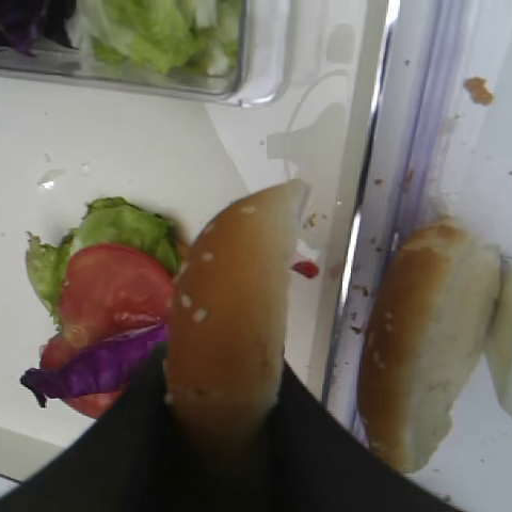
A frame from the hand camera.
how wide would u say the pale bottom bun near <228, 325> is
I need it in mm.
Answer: 20 mm
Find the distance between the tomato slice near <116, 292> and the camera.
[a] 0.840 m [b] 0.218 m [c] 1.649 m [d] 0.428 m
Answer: b
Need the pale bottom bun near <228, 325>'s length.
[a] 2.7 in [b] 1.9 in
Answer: b
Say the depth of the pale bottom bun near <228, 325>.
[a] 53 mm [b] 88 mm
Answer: b
